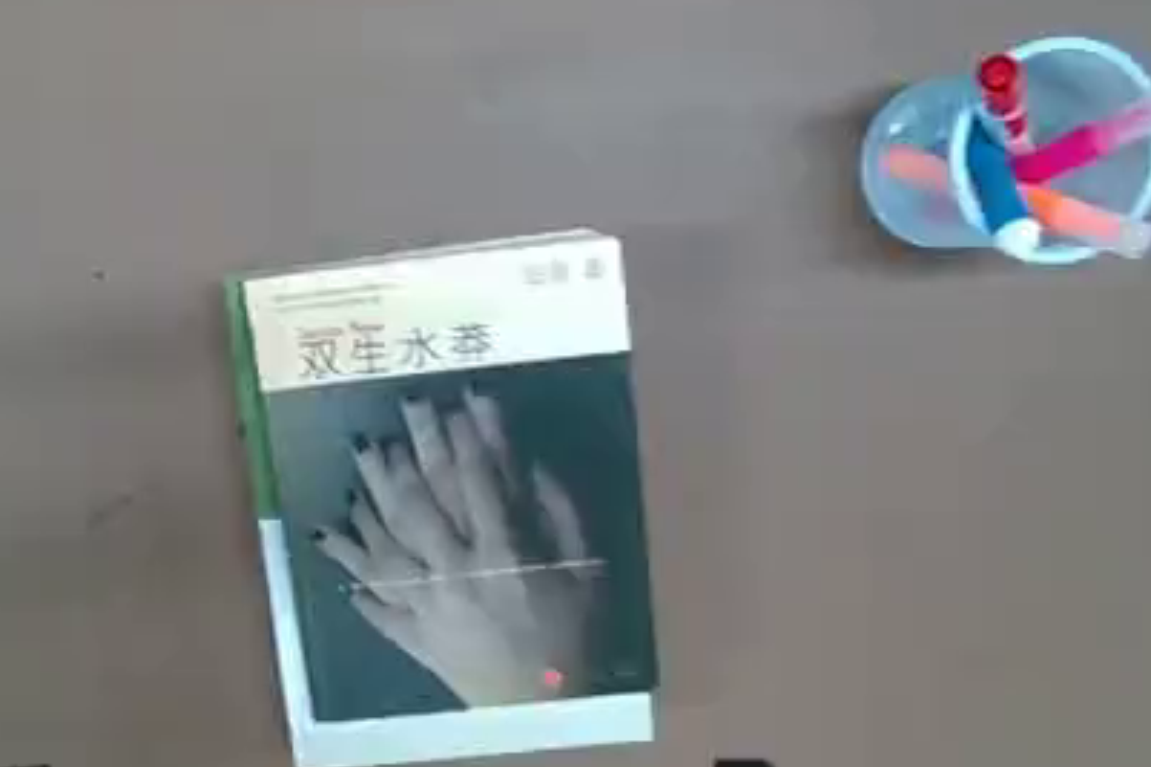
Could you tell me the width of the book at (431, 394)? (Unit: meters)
My estimate is 0.177 m.
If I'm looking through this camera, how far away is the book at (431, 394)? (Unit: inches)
About 19.5 in from the camera.
